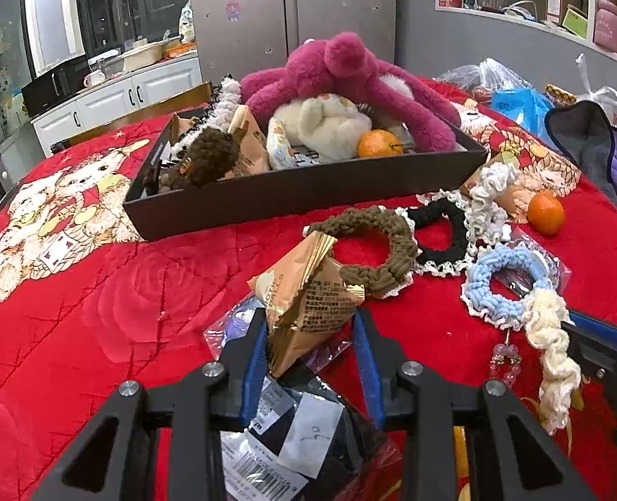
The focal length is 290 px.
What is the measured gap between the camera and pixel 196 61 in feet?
4.09

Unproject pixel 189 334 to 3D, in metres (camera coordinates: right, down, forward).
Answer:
(-0.068, 0.048, 0.149)

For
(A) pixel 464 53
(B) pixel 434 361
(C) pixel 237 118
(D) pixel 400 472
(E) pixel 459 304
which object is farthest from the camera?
(A) pixel 464 53

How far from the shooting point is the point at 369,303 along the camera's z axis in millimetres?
158

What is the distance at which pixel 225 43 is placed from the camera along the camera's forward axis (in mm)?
920

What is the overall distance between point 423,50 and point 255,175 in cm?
121.5

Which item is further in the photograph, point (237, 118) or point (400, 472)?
point (237, 118)

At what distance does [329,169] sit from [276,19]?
3.740ft

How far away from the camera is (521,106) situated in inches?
12.92

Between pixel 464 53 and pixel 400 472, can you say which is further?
pixel 464 53

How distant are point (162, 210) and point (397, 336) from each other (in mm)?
178

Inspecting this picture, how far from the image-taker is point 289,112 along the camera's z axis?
24.6 cm

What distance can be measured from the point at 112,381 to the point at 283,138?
0.23 m

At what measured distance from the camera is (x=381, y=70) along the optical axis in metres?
0.25

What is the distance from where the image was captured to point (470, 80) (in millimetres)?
513

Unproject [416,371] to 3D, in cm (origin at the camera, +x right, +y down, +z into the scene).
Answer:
(3.2, 3.7, 7.6)

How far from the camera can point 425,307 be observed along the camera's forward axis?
15.3 centimetres

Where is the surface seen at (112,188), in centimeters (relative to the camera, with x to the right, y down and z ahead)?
(-22.7, -6.9, 26.8)

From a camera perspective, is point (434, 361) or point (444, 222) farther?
point (444, 222)

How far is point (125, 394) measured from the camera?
6.3 centimetres

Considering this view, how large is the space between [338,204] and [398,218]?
6.1 cm

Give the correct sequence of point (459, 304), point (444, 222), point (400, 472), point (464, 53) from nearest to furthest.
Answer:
1. point (400, 472)
2. point (459, 304)
3. point (444, 222)
4. point (464, 53)

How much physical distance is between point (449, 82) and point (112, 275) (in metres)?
0.78
